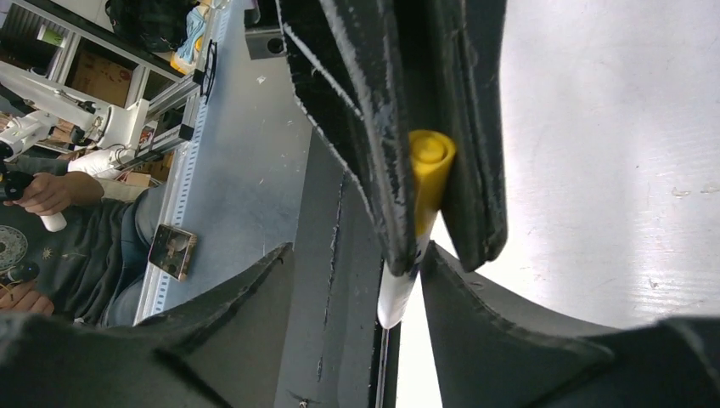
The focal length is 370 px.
The spot at pixel (70, 85) is how far from the camera? Use centimetres. A rough figure will do. Number only.
221

Hey, which is nearer the camera, the spot at pixel (578, 301) or the spot at pixel (512, 308)?
spot at pixel (512, 308)

Distance of the spot at pixel (464, 240) from the lens? Use centimetres. A rough figure will do. Number only.
8

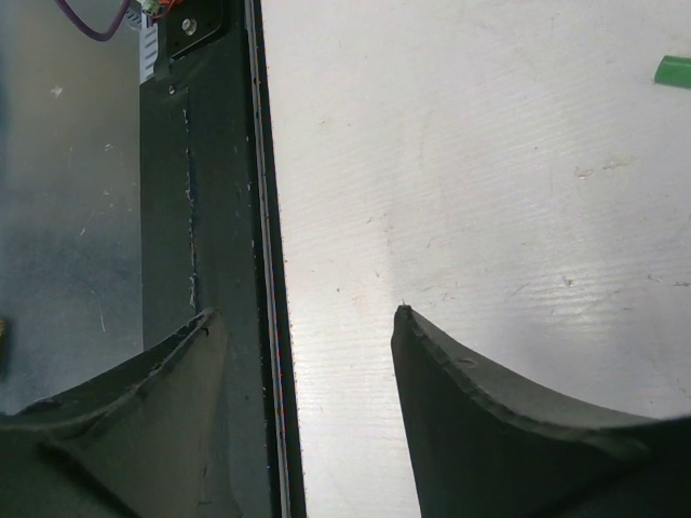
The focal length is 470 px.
The spot at pixel (137, 180) is how far from the camera? Use centimetres. A rough figure will do. Number only.
42

Hey, which is nearer the camera, the spot at pixel (449, 64) or the spot at pixel (587, 277)?
spot at pixel (587, 277)

Distance of the spot at pixel (614, 137) from the lens? Use centimetres. A rough figure will do. Number only.
24

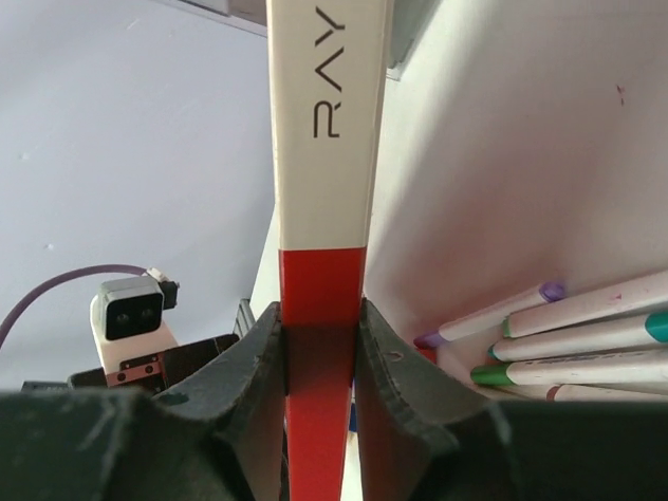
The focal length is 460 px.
The spot at pixel (122, 222) is how far from the camera? Use centimetres. A rough figure will do. Number only.
69

Hey, which is nearer the camera, the spot at pixel (620, 455) or the spot at pixel (558, 61)?
spot at pixel (620, 455)

Distance of the spot at pixel (430, 273) from the lens? Use centimetres. A rough figure will do. Number only.
34

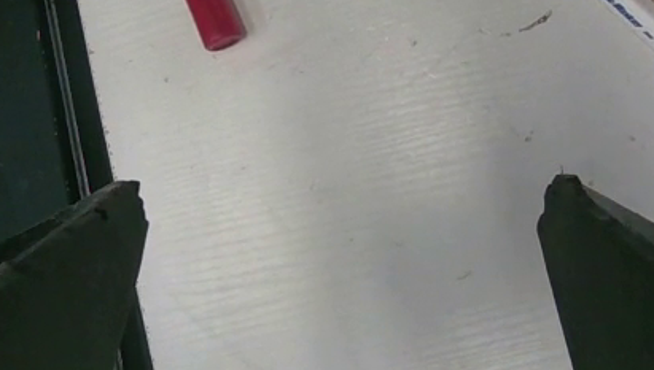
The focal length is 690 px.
The spot at pixel (207, 305) is how far from the camera? Use centimetres. A rough figure will do. Number only.
36

Hey, which is nearer the camera, the spot at pixel (102, 313) or the spot at pixel (371, 29)?
spot at pixel (102, 313)

Distance of the spot at pixel (73, 288) from the lens? Use centimetres. A rough figure will do. Number only.
11

